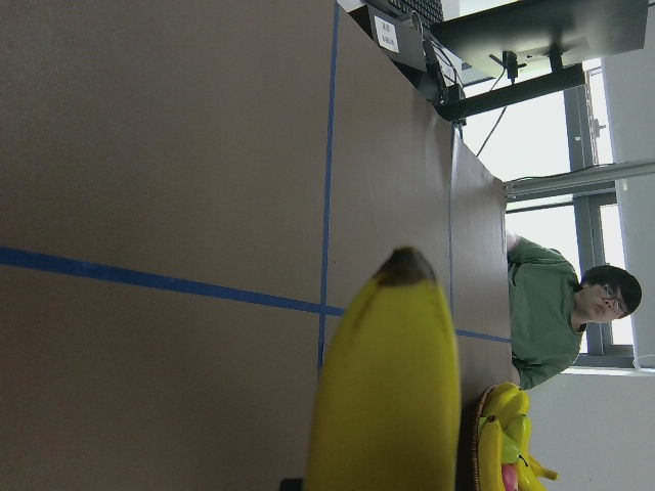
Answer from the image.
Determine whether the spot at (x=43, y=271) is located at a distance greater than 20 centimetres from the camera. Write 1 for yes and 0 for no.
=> 1
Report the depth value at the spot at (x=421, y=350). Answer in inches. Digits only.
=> 4.4
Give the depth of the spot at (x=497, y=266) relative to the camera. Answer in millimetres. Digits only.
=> 1140
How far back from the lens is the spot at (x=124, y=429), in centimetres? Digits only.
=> 32.3
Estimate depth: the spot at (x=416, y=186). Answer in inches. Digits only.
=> 30.5
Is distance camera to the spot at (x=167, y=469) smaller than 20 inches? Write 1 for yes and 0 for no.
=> 1
